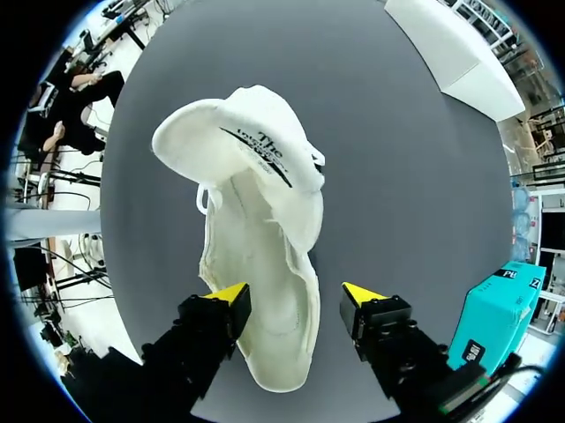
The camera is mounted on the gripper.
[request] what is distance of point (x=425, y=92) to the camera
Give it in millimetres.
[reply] approx. 221 mm
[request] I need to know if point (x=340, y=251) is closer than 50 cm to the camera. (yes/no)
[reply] yes
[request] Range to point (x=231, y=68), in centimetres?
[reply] approx. 20.7 cm
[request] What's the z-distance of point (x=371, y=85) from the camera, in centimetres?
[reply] approx. 21.7 cm
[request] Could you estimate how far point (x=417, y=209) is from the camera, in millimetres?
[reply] approx. 219 mm
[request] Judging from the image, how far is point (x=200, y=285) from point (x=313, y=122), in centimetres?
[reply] approx. 25.6 cm
